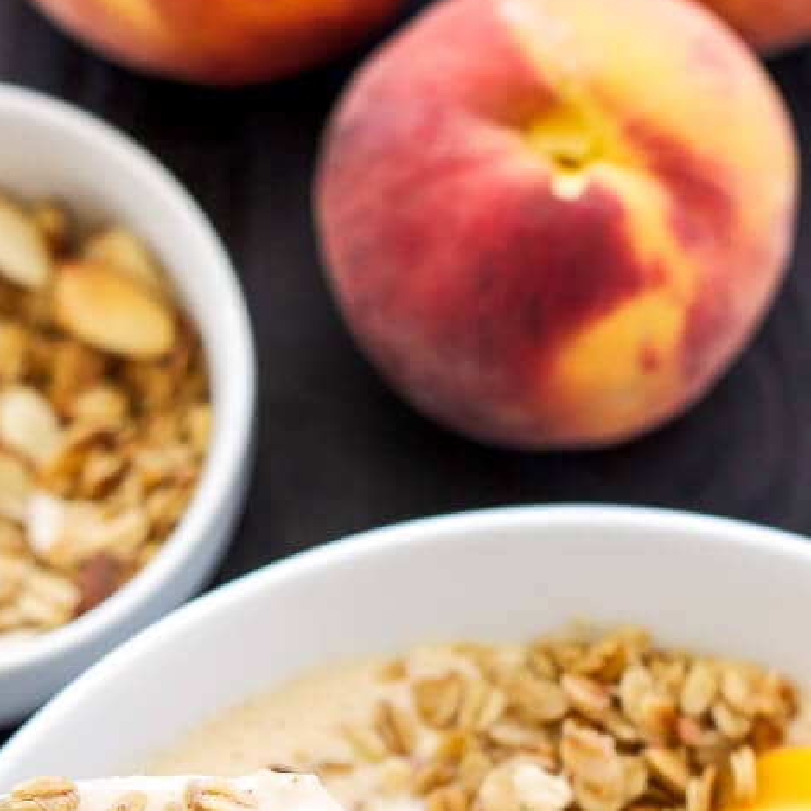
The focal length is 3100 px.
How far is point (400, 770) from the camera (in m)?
0.440
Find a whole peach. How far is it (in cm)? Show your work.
Location: (557, 206)
Edge pixels: (408, 396), (702, 11)
Size in pixels = √((702 − 408)² + (396 − 11)²) = 484 px
Physical size ≈ 7.2 cm
Distance from the camera = focal length × physical size / size in pixels = 3100 × 7.2 / 484 = 46.1 cm
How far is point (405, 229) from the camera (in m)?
0.459
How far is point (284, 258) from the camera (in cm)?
50.9
